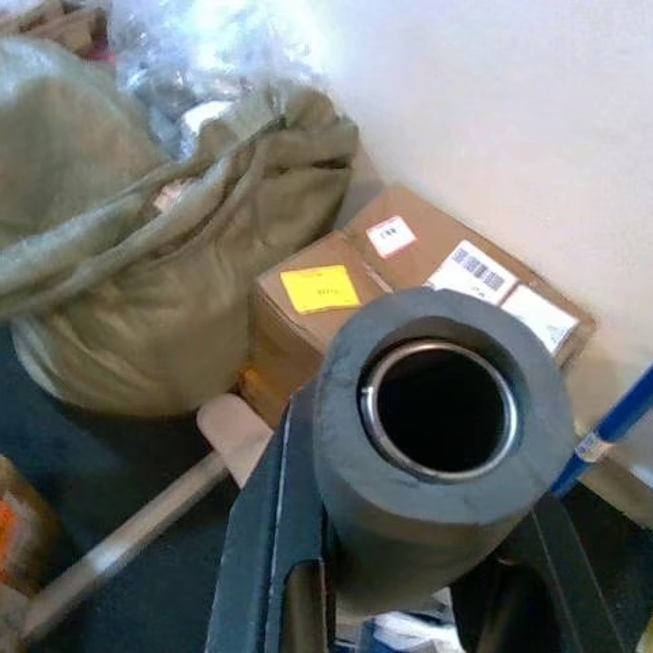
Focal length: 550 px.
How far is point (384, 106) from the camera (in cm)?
80.9
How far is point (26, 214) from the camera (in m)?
0.65
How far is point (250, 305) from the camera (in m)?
0.76
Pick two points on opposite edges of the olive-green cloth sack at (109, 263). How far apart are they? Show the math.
Physical size ≈ 44.5 cm
Edge pixels: (84, 406), (137, 106)
Apparent size = √((137 − 84)² + (406 − 106)²) = 305 px
